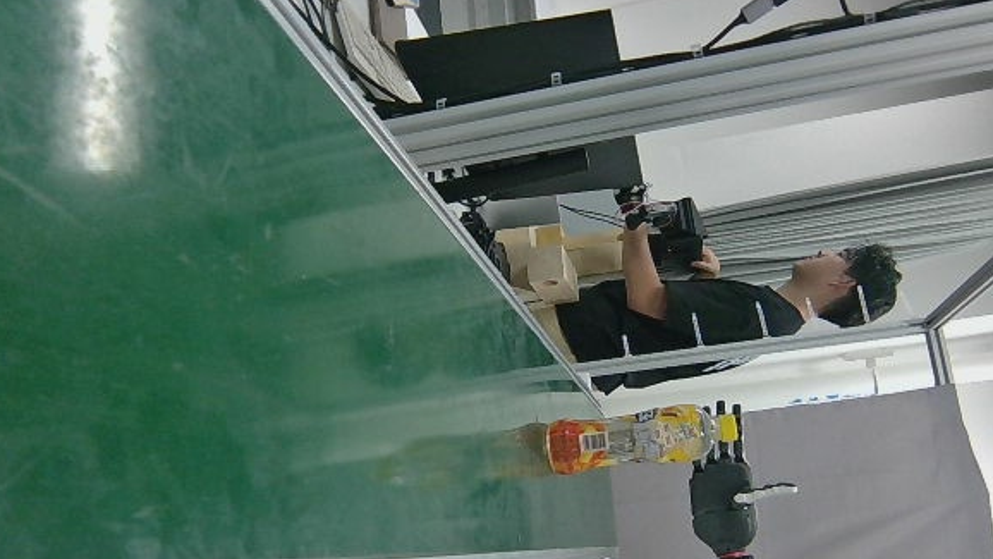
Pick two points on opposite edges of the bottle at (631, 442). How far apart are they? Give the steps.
Actual span ≈ 5.7 cm
Edge pixels: (629, 415), (633, 460)
Span in the image = √((633 − 629)² + (460 − 415)²) = 45 px
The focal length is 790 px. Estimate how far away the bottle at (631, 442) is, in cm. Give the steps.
Depth = focal length × actual span / span in the image = 790 × 5.7 / 45 = 100.1 cm
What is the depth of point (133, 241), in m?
0.244
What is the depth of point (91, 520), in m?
0.214
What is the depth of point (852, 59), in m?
0.681
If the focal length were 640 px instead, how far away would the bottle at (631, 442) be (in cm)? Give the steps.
Depth = focal length × actual span / span in the image = 640 × 5.7 / 45 = 81.1 cm
